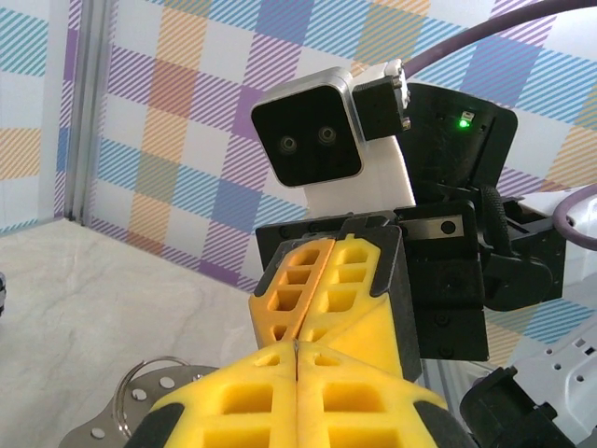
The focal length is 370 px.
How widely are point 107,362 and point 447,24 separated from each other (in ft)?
2.19

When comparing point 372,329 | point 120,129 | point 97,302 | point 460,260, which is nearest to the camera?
point 372,329

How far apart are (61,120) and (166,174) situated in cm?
21.5

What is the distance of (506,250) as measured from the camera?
0.732ft

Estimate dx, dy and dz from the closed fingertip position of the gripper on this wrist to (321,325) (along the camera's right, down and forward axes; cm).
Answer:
(0.7, -0.6, 1.5)

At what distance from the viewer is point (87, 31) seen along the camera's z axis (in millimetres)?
658

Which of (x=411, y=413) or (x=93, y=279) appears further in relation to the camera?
(x=93, y=279)

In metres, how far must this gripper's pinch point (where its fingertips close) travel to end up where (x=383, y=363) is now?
0.03

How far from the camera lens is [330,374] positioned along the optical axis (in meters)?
0.07

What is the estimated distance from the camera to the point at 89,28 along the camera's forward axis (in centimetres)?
65.6

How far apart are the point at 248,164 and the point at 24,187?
40.6cm

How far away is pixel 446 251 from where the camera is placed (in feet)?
0.52

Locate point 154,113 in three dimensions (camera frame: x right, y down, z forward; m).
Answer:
(-0.268, -0.216, 0.704)

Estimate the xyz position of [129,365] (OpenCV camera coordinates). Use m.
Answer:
(-0.194, 0.166, 0.430)

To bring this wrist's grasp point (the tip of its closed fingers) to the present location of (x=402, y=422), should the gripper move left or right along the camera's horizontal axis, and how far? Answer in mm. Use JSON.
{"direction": "right", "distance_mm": 17}

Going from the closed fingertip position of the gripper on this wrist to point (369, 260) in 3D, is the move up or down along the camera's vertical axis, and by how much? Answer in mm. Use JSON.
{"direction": "up", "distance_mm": 23}

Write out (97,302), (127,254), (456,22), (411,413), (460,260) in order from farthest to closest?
1. (127,254)
2. (456,22)
3. (97,302)
4. (460,260)
5. (411,413)

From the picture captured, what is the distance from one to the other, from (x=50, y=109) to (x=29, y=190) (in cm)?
15.4

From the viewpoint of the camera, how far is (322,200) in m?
0.17

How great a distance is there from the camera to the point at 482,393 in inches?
14.24

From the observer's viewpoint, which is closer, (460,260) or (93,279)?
(460,260)

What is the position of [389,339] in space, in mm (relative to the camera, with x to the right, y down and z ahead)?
(29, 34, 109)

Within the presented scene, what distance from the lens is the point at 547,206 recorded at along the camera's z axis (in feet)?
0.87

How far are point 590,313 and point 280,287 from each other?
0.71 metres

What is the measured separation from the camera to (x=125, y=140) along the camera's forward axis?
0.73 metres

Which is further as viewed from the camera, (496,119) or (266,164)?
(266,164)

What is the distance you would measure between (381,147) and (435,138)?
0.07 metres
